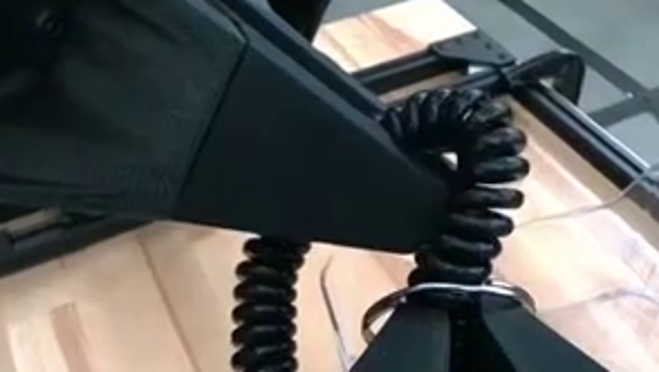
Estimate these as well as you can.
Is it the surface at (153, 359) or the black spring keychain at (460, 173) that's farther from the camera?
surface at (153, 359)

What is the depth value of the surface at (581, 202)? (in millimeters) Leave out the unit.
559

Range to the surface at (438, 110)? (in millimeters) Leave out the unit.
110

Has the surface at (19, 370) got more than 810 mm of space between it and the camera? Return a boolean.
false

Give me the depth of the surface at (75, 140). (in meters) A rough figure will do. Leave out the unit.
0.11

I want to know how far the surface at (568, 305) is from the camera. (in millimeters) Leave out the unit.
486

